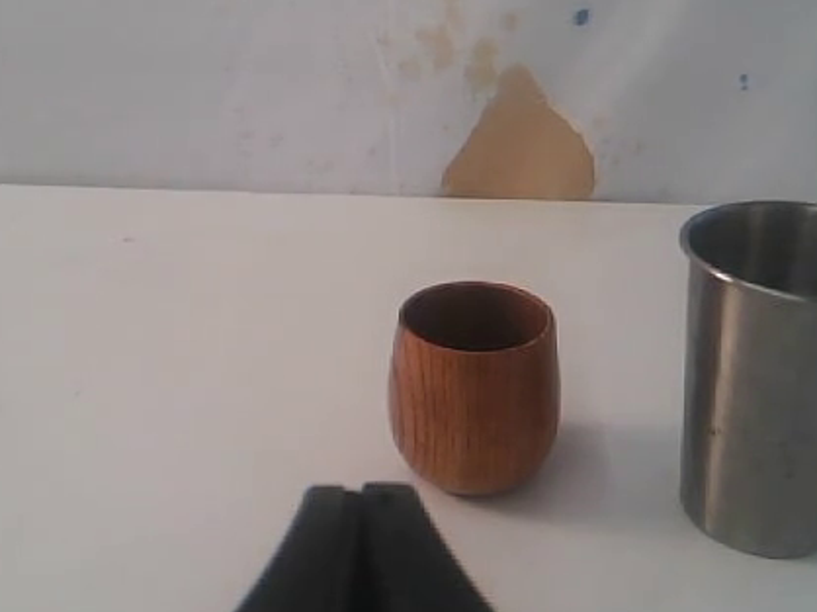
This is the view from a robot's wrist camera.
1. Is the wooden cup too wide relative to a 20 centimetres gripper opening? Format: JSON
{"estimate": false}
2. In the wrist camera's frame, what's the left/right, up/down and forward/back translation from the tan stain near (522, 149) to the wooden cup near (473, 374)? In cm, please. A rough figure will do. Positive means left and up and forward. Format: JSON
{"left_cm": 7, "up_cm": -13, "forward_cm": -29}
